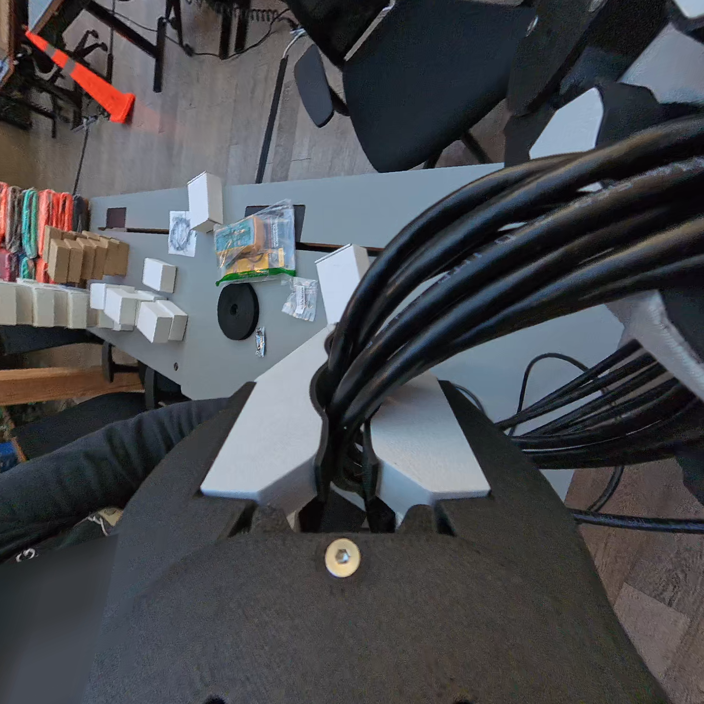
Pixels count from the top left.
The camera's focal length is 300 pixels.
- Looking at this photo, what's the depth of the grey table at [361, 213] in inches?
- 26.9 inches
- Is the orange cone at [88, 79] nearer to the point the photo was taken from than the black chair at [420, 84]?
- No
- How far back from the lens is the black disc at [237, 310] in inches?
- 36.4 inches
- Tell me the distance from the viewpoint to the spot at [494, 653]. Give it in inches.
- 1.6 inches
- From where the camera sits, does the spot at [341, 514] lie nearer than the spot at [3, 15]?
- Yes
